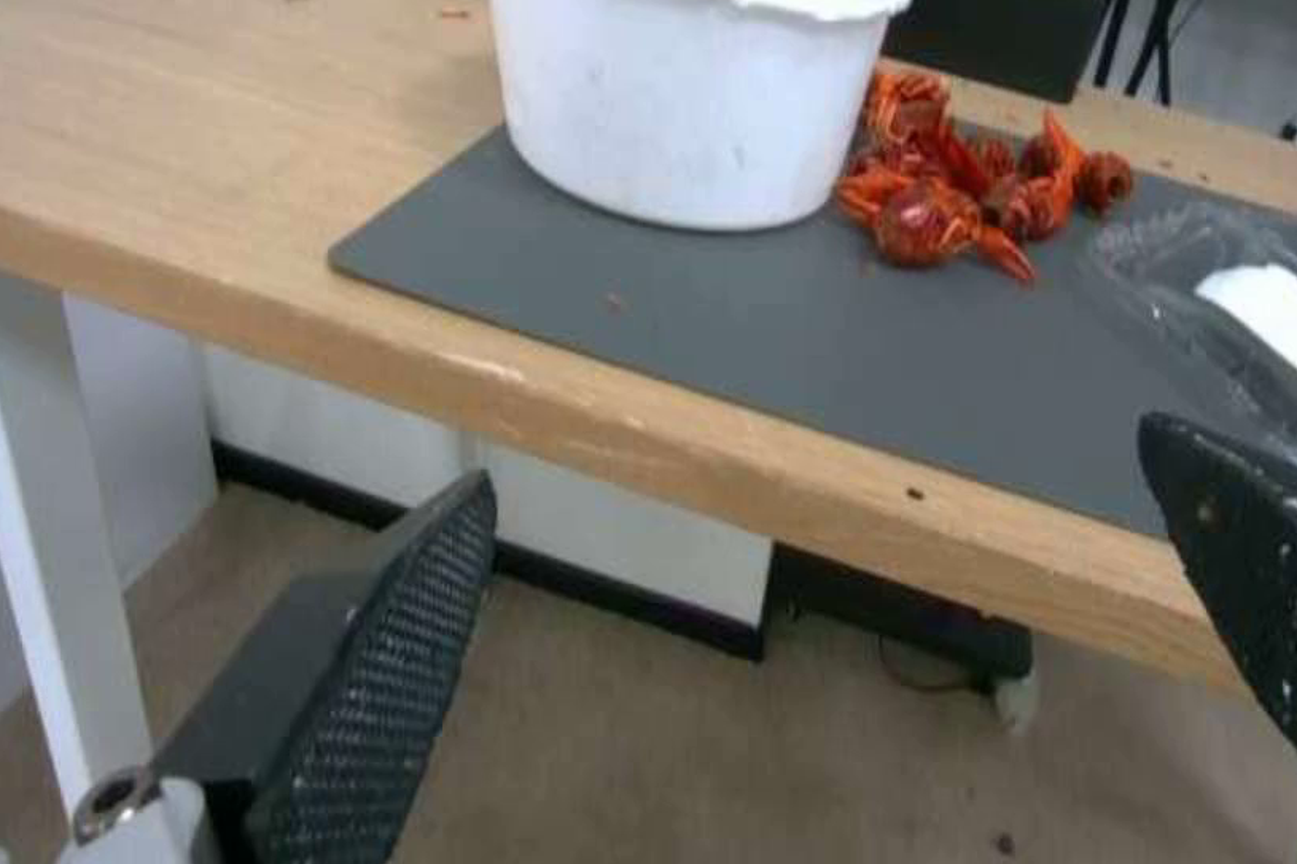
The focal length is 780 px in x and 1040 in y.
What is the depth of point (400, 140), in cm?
38.7
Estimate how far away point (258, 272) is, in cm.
28.2
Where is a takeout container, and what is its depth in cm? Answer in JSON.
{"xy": [686, 40], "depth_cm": 31.9}
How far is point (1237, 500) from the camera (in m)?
0.094
